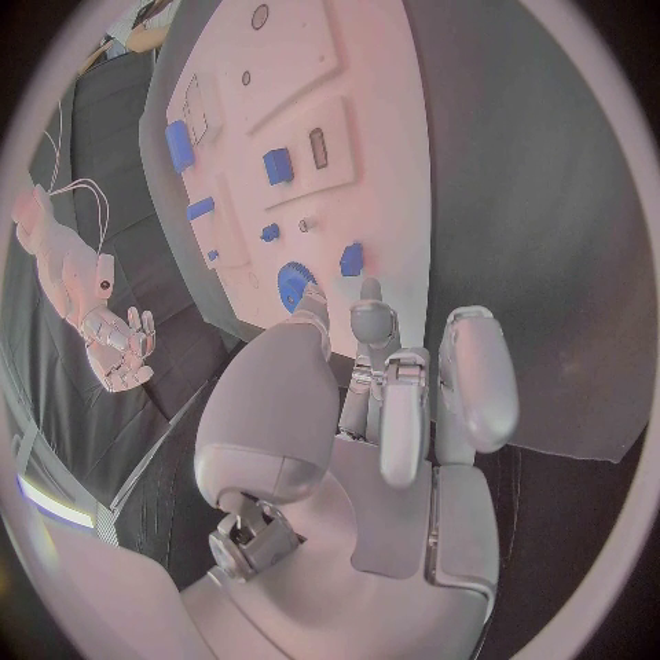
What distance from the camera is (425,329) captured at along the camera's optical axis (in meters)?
0.161

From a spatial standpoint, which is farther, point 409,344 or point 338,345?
point 338,345

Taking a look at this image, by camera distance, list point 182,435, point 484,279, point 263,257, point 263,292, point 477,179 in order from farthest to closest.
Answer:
1. point 182,435
2. point 263,292
3. point 263,257
4. point 484,279
5. point 477,179

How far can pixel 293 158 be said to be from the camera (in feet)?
0.420

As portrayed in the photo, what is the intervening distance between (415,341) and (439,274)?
59 mm

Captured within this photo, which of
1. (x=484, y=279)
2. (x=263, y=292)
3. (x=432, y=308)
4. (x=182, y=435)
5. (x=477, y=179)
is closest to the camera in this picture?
(x=477, y=179)

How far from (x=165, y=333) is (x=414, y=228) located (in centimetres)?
138.1

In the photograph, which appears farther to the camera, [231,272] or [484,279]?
[231,272]

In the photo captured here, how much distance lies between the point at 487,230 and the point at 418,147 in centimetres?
6.3

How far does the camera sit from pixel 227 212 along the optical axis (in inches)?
8.06

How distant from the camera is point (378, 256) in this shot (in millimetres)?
147

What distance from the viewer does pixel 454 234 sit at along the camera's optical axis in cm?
10.8

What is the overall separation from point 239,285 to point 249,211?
0.149 metres

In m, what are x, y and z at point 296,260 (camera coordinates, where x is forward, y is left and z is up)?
(0.206, 0.042, 0.067)

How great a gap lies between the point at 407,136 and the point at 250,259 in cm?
23.8

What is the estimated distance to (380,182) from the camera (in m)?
0.113

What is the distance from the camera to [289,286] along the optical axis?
0.684ft

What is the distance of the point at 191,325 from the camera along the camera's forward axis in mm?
1096

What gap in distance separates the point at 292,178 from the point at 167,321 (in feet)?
4.156

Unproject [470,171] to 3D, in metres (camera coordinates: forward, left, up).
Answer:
(0.081, -0.087, 0.082)

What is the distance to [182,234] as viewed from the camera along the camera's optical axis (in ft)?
1.204

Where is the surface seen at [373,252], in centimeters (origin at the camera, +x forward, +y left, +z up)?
(14.9, -3.4, 5.4)

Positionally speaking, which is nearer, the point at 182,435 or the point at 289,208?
the point at 289,208
